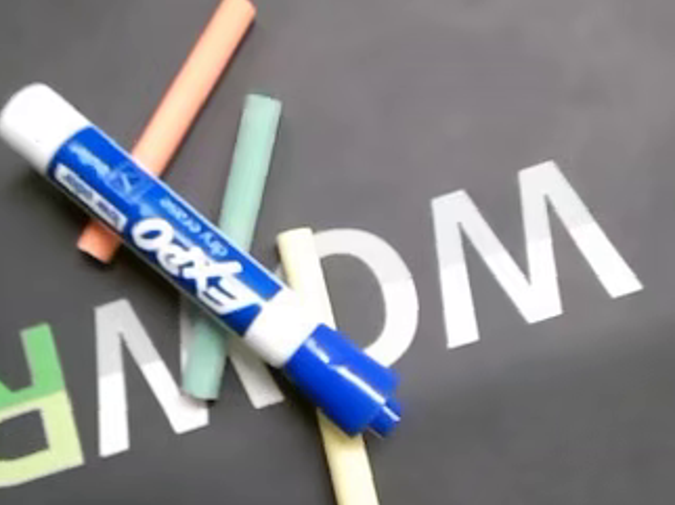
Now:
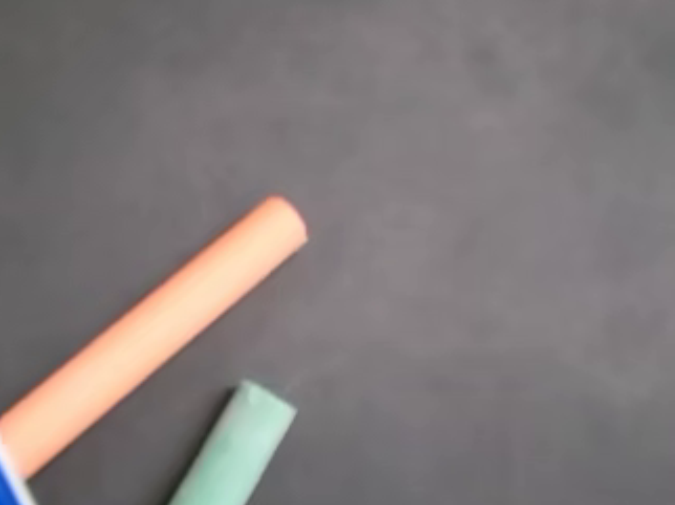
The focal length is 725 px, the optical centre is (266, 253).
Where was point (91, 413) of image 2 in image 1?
[171, 138]
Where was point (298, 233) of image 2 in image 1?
[250, 8]
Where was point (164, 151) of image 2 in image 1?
out of view
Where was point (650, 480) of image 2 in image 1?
[520, 67]
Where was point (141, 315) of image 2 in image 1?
[177, 80]
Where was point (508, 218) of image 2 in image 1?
out of view
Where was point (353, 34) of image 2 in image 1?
out of view
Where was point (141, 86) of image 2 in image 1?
out of view
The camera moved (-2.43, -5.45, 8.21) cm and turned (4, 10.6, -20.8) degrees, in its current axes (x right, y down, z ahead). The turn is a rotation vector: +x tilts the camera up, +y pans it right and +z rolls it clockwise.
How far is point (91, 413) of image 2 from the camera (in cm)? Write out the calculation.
Match in image 1: (171, 138)
Lens distortion: small
With the camera's turn undone = (171, 138) rotated by (-4, -10.6, 20.8) degrees = (74, 134)
Disparity in y = 134 - 413 = -279 px
Pixels from centre = 134 - 253 = -119 px
Depth = (focal length * move down - pixels from centre * move ahead) / disparity = (725 * (-5.45) - (-119) * 8.21) / (-279) = (-3951.25 - (-976.99)) / (-279) = -2974.26 / (-279) = 10.7 cm
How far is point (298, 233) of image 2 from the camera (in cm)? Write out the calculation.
Match in image 1: (250, 8)
Lens distortion: small
With the camera's turn undone = (250, 8) rotated by (-4, -10.6, 20.8) degrees = (198, 46)
Disparity in y = 46 - 233 = -187 px
Pixels from centre = 46 - 253 = -207 px
Depth = (focal length * move down - pixels from centre * move ahead) / disparity = (725 * (-5.45) - (-207) * 8.21) / (-187) = (-3951.25 - (-1699.47)) / (-187) = -2251.78 / (-187) = 12.0 cm
